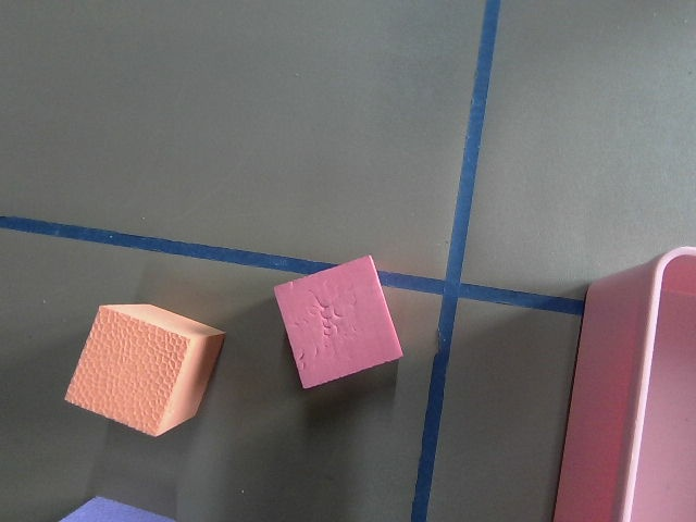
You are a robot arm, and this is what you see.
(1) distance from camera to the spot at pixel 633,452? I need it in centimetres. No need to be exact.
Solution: Roughly 23 centimetres
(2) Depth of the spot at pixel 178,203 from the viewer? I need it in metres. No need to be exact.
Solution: Roughly 0.36 metres
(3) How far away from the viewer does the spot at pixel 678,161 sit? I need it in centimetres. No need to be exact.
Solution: Roughly 34 centimetres
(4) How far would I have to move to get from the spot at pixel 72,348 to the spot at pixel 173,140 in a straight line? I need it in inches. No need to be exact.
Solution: Roughly 7 inches
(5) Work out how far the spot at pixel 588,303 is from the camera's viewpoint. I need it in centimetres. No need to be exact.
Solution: Roughly 33 centimetres
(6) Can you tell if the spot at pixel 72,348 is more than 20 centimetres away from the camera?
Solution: Yes
